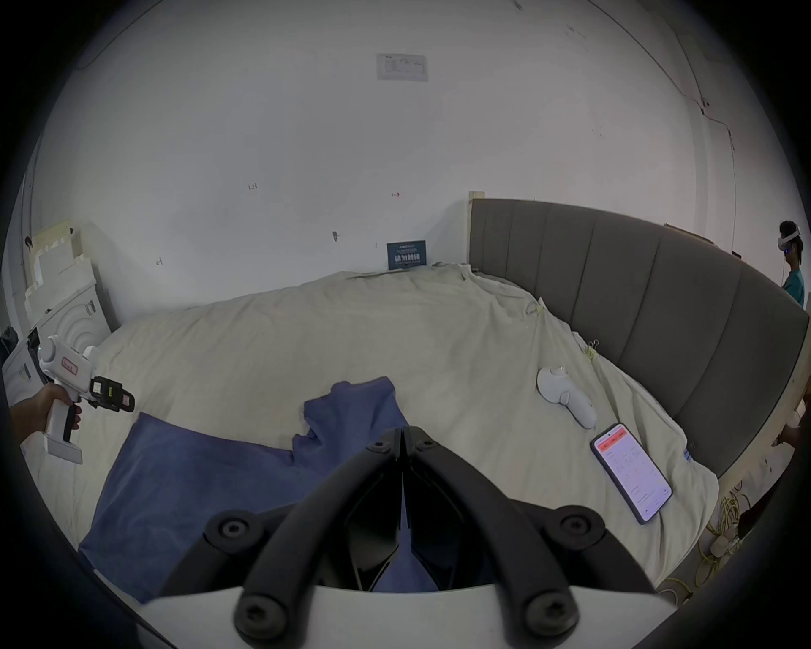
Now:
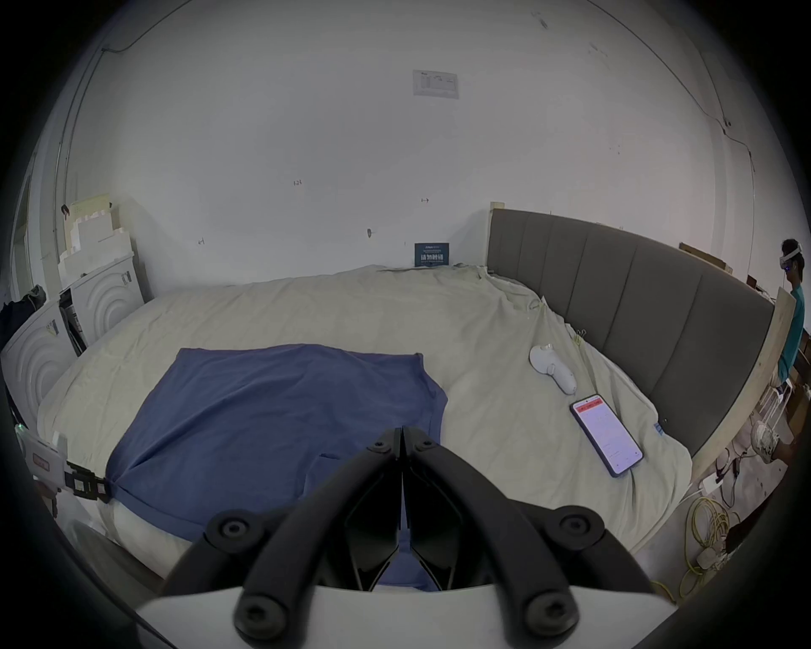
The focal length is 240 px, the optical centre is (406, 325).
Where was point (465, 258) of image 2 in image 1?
[444, 256]
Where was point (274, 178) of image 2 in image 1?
[228, 185]
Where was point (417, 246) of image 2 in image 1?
[390, 246]
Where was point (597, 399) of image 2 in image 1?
[620, 430]
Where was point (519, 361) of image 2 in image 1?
[526, 392]
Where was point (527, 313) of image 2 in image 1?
[524, 321]
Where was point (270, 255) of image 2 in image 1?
[230, 270]
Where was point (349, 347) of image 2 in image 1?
[311, 388]
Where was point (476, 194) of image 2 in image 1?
[453, 184]
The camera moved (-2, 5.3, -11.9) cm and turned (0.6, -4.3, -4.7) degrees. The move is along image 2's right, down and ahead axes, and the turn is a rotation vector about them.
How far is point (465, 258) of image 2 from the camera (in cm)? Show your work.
In image 1: (444, 256)
Lens distortion: small
With the camera's turn undone = (444, 256) rotated by (-0.6, 4.3, 4.7) degrees = (468, 262)
Shift in y = 262 - 258 = 4 px, too small to triangulate
Depth: about 120.6 cm
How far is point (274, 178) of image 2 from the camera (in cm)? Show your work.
In image 1: (228, 185)
Lens distortion: too large to triangulate
Depth: about 90.7 cm
